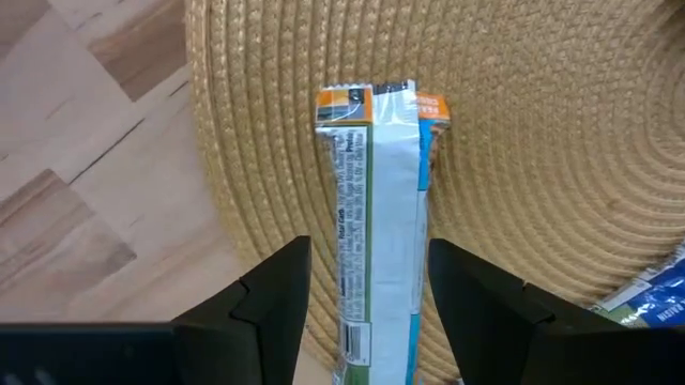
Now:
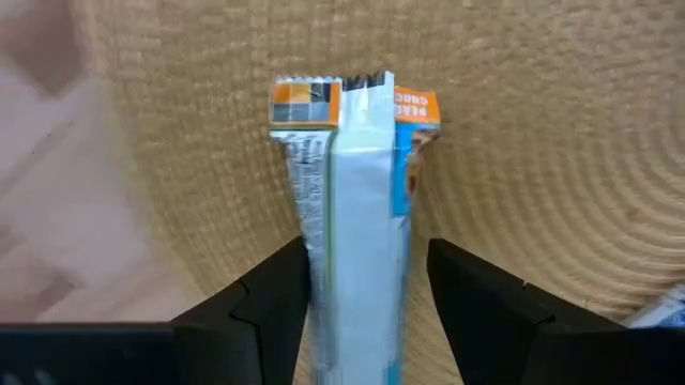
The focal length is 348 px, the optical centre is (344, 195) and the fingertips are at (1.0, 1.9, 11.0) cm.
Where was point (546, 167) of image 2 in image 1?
[541, 162]
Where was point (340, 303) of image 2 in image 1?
[373, 265]
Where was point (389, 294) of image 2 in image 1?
[414, 257]
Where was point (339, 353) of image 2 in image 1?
[370, 308]
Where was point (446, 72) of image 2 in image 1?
[464, 82]
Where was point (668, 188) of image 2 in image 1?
[641, 184]
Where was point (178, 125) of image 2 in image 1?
[248, 116]
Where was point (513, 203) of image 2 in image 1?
[513, 191]
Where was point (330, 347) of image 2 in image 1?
[364, 300]
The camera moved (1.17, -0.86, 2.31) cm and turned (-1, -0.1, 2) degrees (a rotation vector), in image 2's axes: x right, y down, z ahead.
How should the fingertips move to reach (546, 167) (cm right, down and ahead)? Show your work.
Same point in image 1: (541, 162)
Lens distortion: small
With the camera's turn undone = (541, 162) rotated by (1, 0.1, -2) degrees = (541, 149)
Disparity in y = 149 - 167 = -18 px
Pixels from centre = 149 - 195 = -46 px
Depth = (focal length * move down - pixels from centre * move ahead) / disparity = (348 * (-0.86) - (-46) * 2.31) / (-18) = (-299.28 - (-106.26)) / (-18) = -193.02 / (-18) = 10.7 cm
Right of the camera = (x - centre x) * depth / focal length = (546 - 344) * 10.7 / 348 = 6.2 cm
Down from the camera = (y - centre y) * depth / focal length = (167 - 195) * 10.7 / 348 = -0.9 cm
From the fingertips = (right, down, depth) - fingertips = (6.2, -0.9, 10.7) - (1.0, 1.9, 11.0) = (5.2, -2.8, -0.3) cm
Between the fingers? no
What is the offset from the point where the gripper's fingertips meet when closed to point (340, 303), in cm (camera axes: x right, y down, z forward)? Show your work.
Same point in image 1: (373, 265)
Lens distortion: small
With the camera's turn undone = (373, 265) rotated by (1, 0.1, -2) degrees = (376, 258)
Disparity in y = 258 - 303 = -45 px
Pixels from centre = 258 - 195 = 63 px
Depth = (focal length * move down - pixels from centre * move ahead) / disparity = (348 * (-0.86) - 63 * 2.31) / (-45) = (-299.28 - 145.53) / (-45) = -444.81 / (-45) = 9.9 cm
Right of the camera = (x - centre x) * depth / focal length = (340 - 344) * 9.9 / 348 = -0.1 cm
Down from the camera = (y - centre y) * depth / focal length = (303 - 195) * 9.9 / 348 = 3.1 cm
From the fingertips = (right, down, depth) - fingertips = (-0.1, 3.1, 9.9) - (1.0, 1.9, 11.0) = (-1.1, 1.2, -1.1) cm
Between the fingers? yes
